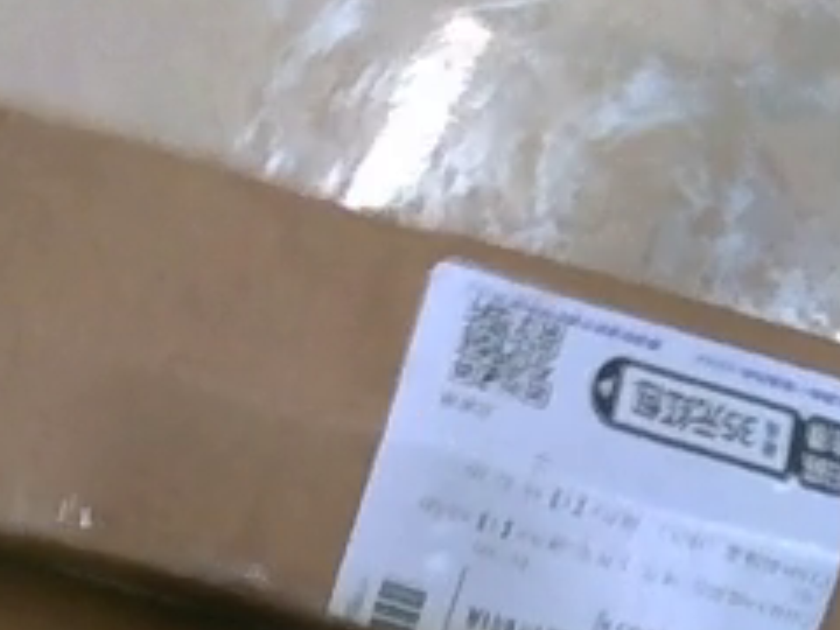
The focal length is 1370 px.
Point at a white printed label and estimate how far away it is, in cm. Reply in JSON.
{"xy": [610, 498], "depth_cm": 21.6}
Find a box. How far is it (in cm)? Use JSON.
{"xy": [246, 509], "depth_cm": 21.8}
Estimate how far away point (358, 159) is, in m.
0.308
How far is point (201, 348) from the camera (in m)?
0.220
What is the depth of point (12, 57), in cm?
30.7
